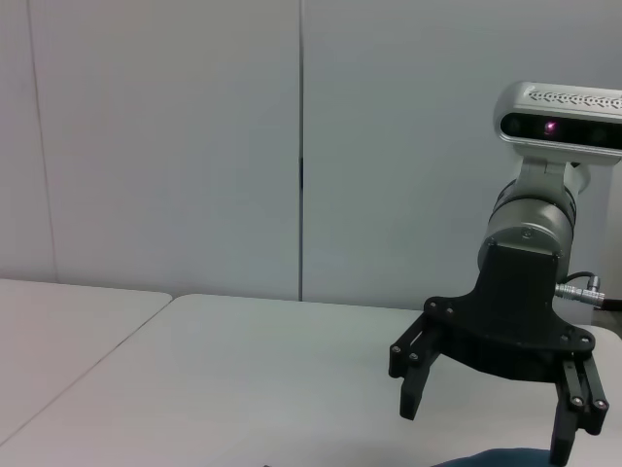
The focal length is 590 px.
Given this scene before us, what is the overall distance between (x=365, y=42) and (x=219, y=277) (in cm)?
38.3

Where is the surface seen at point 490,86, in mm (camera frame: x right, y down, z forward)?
(227, -184, 726)

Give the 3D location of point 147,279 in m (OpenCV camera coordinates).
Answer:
(-0.234, 0.064, 0.886)

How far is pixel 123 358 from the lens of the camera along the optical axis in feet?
2.189

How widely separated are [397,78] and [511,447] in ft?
1.473

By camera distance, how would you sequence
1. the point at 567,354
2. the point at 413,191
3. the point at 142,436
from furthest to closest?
the point at 413,191 > the point at 142,436 > the point at 567,354

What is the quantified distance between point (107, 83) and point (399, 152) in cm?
41.2

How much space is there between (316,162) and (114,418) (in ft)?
1.340

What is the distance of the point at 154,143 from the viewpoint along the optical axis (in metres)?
0.832

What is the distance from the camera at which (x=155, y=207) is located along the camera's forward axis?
85.5 centimetres

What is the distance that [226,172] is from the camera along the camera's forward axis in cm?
82.1

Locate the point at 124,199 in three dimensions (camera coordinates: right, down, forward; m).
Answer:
(-0.260, -0.054, 0.861)

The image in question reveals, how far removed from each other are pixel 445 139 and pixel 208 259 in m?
0.370

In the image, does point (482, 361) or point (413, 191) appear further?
point (413, 191)

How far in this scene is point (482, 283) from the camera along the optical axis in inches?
14.40

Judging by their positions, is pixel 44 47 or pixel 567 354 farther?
pixel 44 47

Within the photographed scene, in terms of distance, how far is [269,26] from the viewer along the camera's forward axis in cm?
76.3

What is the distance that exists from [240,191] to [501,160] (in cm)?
34.5

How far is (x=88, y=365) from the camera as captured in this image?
2.134 feet

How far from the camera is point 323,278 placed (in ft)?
2.726

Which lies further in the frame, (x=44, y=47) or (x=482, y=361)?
(x=44, y=47)

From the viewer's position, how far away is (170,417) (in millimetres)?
549

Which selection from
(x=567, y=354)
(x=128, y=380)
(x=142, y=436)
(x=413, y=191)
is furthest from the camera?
(x=413, y=191)
